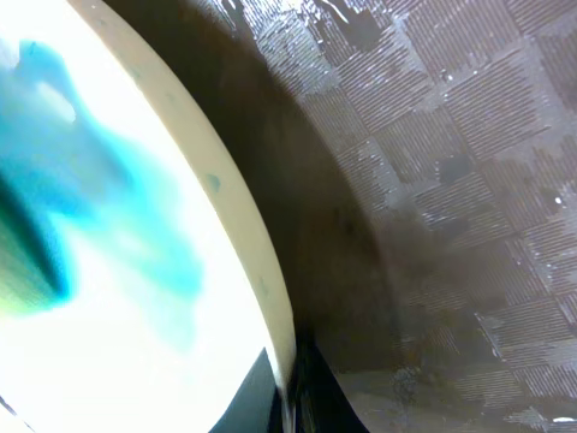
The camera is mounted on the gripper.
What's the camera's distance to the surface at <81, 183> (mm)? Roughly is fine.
106 mm
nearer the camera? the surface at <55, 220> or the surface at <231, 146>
The surface at <231, 146>
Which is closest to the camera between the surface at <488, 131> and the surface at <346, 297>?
The surface at <488, 131>
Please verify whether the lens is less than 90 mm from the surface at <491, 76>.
Yep
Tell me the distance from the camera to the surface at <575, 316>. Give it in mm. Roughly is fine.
64 mm
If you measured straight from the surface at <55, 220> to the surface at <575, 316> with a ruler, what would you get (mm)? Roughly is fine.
130 mm
